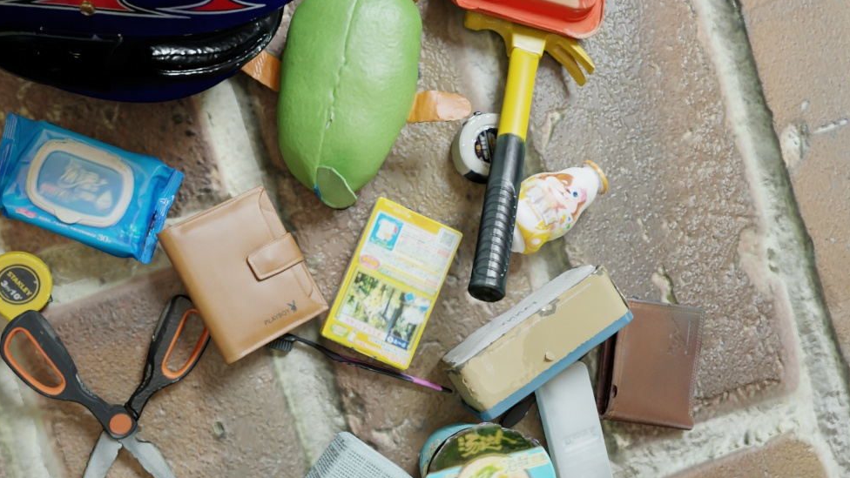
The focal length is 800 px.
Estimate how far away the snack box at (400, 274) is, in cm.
74.5
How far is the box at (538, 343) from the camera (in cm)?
73.5
